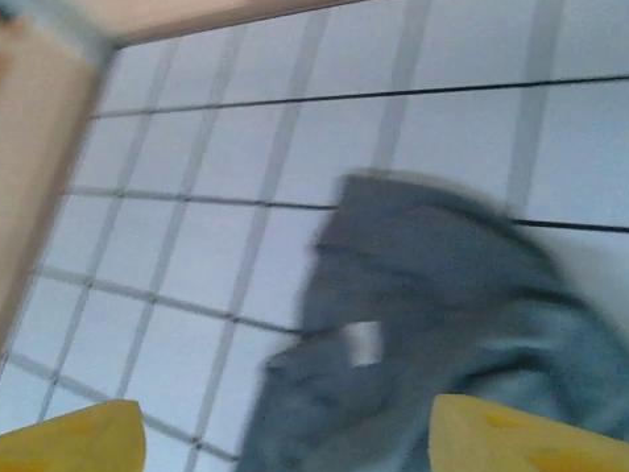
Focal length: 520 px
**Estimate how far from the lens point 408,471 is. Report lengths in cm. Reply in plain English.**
From where the picture was taken, point 408,471 is about 25.4cm away.

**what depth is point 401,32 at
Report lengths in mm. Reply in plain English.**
In this image, the depth of point 401,32 is roughly 433mm.

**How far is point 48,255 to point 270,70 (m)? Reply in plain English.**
distance from point 48,255 to point 270,70 is roughly 0.332m

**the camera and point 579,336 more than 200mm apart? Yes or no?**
yes

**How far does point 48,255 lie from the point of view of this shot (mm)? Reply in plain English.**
In this image, the depth of point 48,255 is roughly 579mm.

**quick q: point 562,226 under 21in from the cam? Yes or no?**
yes

